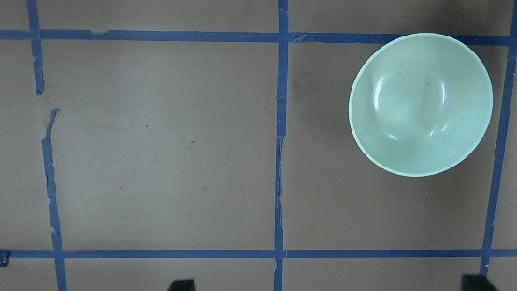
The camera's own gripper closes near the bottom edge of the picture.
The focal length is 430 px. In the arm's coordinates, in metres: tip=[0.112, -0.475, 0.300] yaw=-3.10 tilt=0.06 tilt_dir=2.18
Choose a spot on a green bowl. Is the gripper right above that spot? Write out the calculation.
Green bowl: pixel (422, 104)
Where the gripper would land: (296, 138)
Offset right in the picture ≈ 0.131 m
Offset up in the picture ≈ 0.033 m
Picture right, in the arm's axes = (cos(yaw), sin(yaw)) = (cos(-3.10), sin(-3.10)) = (-0.999, -0.042)
Picture up, in the arm's axes = (-sin(yaw), cos(yaw)) = (0.042, -0.999)
Move = offset right × picture right + offset up × picture up = 0.131 × (-0.999, -0.042) + 0.033 × (0.042, -0.999) = (-0.129, -0.038) m
New position = tip + move = (0.112, -0.475) + (-0.129, -0.038) = (-0.017, -0.513) m
Length of the move = √((-0.129)² + (-0.038)²) = 0.134 m
Lined up (within 0.02 m)? 0.134 ≥ 0.02, so no
